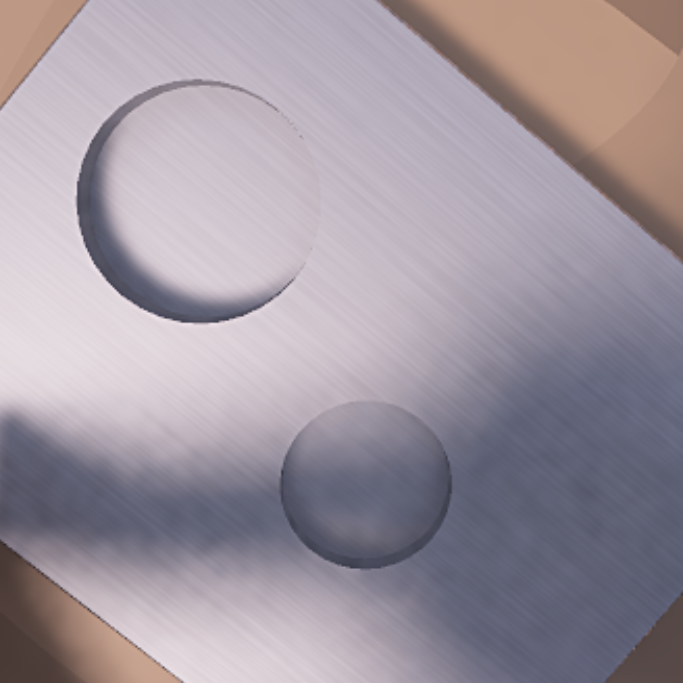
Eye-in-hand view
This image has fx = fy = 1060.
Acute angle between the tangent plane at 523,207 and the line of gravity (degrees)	90
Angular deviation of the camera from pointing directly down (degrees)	8
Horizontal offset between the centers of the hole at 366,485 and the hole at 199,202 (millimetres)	47
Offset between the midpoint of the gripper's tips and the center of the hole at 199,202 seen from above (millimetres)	42
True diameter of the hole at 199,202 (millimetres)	34
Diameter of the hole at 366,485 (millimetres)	25
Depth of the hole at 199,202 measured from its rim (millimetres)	8
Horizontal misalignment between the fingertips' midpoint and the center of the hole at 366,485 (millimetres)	4
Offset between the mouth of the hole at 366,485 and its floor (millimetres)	5
